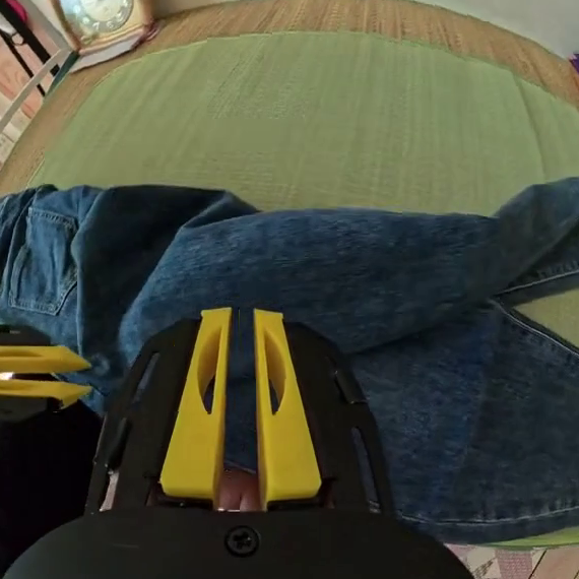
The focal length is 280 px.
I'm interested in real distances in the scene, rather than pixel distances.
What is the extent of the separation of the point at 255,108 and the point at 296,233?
256mm

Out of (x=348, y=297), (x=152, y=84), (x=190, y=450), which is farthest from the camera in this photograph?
(x=152, y=84)

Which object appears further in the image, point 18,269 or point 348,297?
point 18,269

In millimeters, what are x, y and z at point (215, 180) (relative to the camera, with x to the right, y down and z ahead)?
(-82, -129, 314)

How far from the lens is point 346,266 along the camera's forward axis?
0.207 meters

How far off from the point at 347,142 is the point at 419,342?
9.01 inches

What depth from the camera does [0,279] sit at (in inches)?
11.78

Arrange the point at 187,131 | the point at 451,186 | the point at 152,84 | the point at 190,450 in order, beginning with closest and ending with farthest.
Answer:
1. the point at 190,450
2. the point at 451,186
3. the point at 187,131
4. the point at 152,84

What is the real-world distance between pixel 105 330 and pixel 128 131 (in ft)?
1.160

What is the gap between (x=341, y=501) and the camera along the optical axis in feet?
0.177

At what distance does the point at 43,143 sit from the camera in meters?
0.472

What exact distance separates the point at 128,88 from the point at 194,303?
0.559 metres

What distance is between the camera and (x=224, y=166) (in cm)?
31.9

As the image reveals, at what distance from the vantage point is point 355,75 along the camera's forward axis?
0.359 metres

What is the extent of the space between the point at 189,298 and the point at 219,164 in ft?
0.618

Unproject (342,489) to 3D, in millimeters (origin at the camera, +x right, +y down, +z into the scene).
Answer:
(14, 46, 57)

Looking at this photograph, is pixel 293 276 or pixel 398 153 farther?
pixel 398 153

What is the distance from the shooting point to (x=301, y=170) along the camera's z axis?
0.981ft

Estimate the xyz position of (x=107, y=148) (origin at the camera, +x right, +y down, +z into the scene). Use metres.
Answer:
(-0.296, -0.250, 0.391)

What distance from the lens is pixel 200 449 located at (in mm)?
61

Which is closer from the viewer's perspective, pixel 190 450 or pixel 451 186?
pixel 190 450

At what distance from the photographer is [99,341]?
0.815ft

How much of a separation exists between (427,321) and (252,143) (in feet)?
0.900
